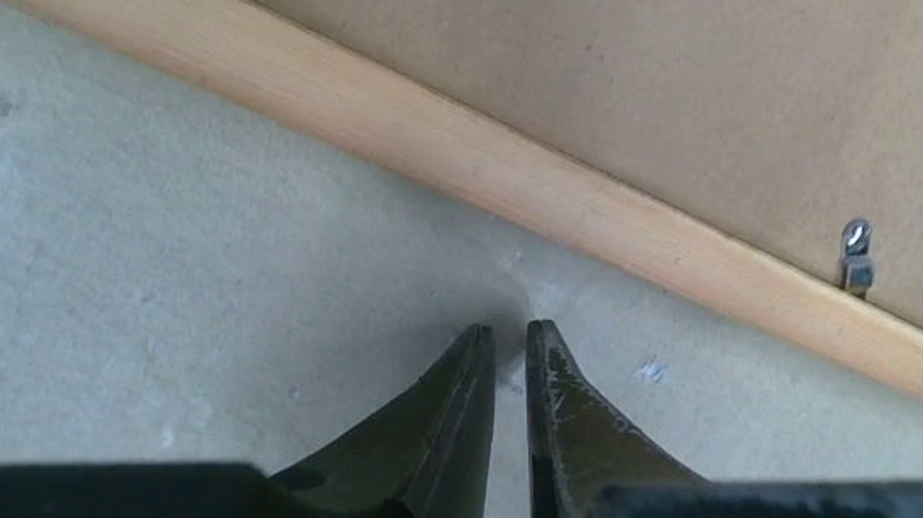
Operator: Which direction and how far sideways to align the fingertips with the small metal clip at pixel column 854, row 259?
Options: 81 mm left | 81 mm right
Robot: 81 mm right
Operator: How far is the small metal clip at pixel column 854, row 259 in front of your fingers, counting only the gripper's forward direction?
Options: 8 mm | 28 mm | 15 mm
Robot: 28 mm
